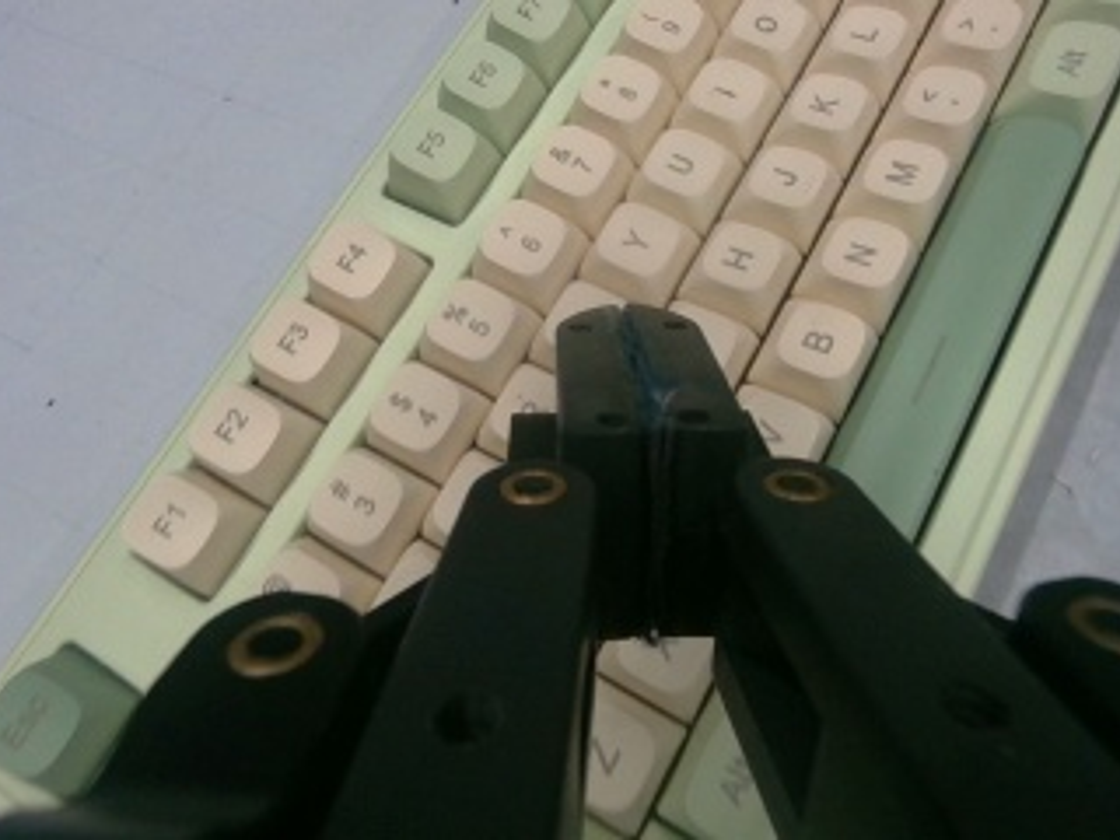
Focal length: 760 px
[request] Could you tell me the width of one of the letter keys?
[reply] 1.6 cm
